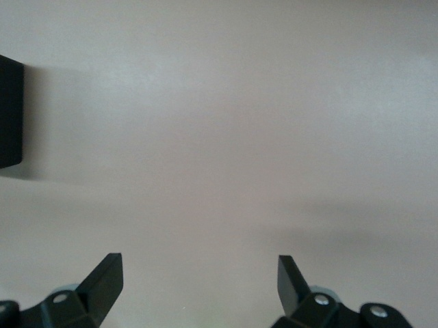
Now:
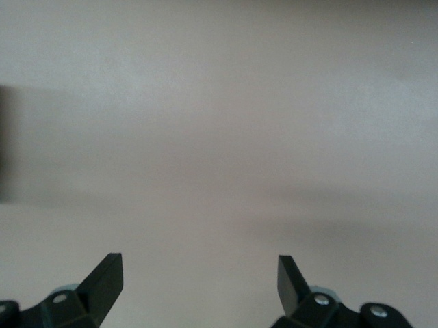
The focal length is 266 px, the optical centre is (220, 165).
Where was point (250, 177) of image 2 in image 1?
[270, 154]
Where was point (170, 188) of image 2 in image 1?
[190, 165]
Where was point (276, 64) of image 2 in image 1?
[295, 41]
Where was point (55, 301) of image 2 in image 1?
on the gripper
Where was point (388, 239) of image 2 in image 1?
[409, 218]
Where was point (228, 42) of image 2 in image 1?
[248, 21]
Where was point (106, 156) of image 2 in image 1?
[129, 133]
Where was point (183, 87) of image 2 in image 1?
[204, 65]
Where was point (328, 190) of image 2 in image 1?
[347, 167]
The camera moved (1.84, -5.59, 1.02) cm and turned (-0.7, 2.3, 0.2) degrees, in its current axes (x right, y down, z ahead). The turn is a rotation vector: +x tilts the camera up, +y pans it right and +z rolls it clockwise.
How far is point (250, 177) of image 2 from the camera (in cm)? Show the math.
In image 1: (270, 154)
Lens distortion: small
With the camera's turn undone = (270, 154) rotated by (0.7, -2.3, -0.2) degrees = (259, 151)
Disparity in y = 151 - 177 = -26 px
Pixels from centre = 151 - 165 = -14 px
Depth = (focal length × move down - pixels from centre × move ahead) / disparity = (266 × (-5.59) - (-14) × 1.02) / (-26) = (-1486.94 - (-14.28)) / (-26) = -1472.66 / (-26) = 56.6 cm
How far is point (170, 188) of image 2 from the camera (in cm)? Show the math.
In image 1: (190, 165)
Lens distortion: small
With the camera's turn undone = (190, 165) rotated by (0.7, -2.3, -0.2) degrees = (179, 162)
Disparity in y = 162 - 188 = -26 px
Pixels from centre = 162 - 165 = -3 px
Depth = (focal length × move down - pixels from centre × move ahead) / disparity = (266 × (-5.59) - (-3) × 1.02) / (-26) = (-1486.94 - (-3.06)) / (-26) = -1483.88 / (-26) = 57.1 cm
